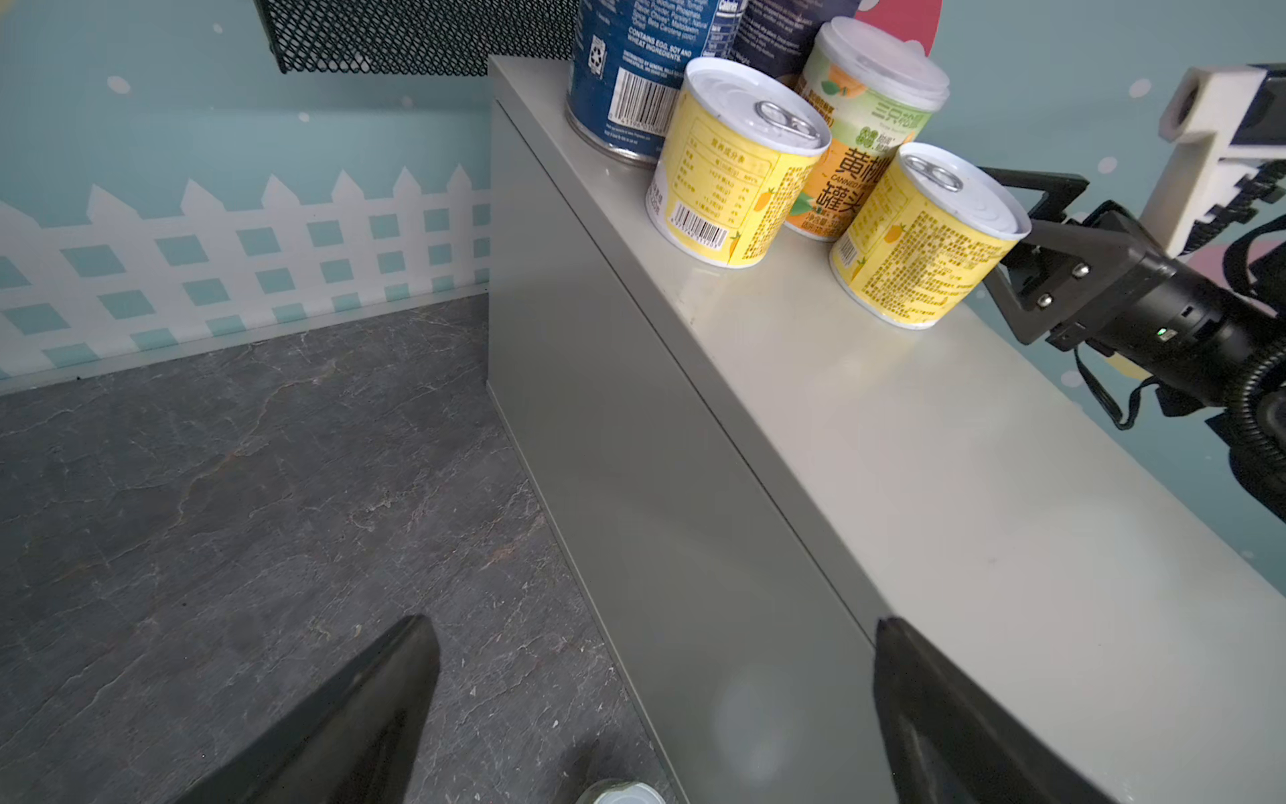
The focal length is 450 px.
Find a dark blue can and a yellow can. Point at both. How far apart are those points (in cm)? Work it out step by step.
Dark blue can: at (640, 40), depth ≈ 22.0 cm
Yellow can: at (747, 138), depth ≈ 18.9 cm
Difference in the image plane ≈ 7.6 cm
Depth difference = 22.0 − 18.9 = 3.1 cm
Distance = √(difference in the image plane² + depth difference²) = √(7.6² + 3.1²) = 8.2 cm
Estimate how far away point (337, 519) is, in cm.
43.2
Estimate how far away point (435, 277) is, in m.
0.63
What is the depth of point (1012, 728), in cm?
6.6
